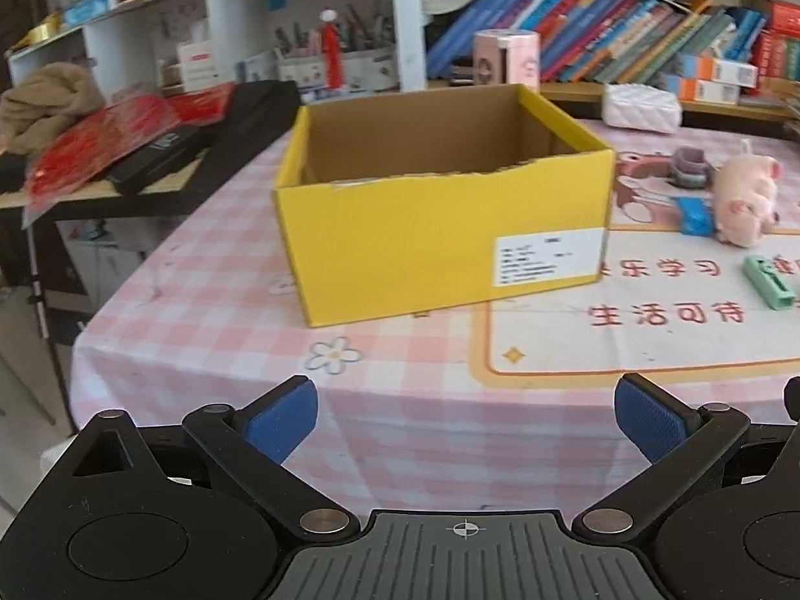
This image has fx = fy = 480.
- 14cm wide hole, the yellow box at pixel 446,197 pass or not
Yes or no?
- No.
